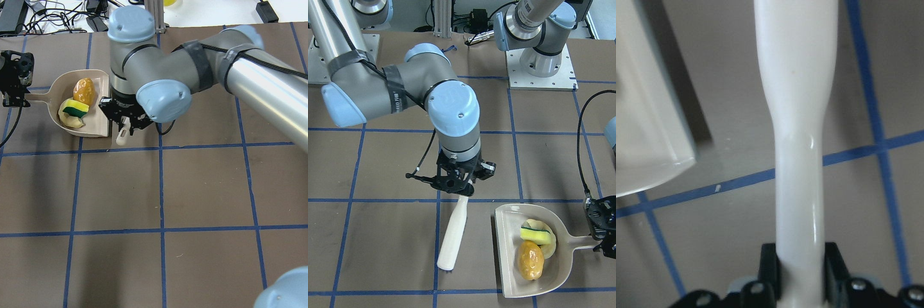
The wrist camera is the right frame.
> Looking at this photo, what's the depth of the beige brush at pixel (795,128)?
5.5 inches.
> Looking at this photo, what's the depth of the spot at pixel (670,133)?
10.9 inches.
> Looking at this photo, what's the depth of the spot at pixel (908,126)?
9.9 inches.
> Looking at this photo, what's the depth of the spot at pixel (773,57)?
5.5 inches.
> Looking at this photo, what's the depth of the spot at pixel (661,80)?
10.1 inches.
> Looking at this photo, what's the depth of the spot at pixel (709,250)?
12.4 inches.
